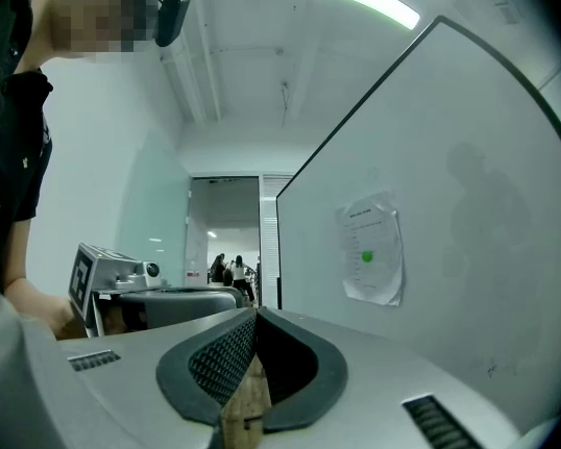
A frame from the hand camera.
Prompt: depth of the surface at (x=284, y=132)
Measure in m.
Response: 2.15m.

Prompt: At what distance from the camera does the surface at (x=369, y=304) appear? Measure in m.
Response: 0.38m.

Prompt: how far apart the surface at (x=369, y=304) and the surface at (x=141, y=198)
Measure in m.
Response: 1.54m.

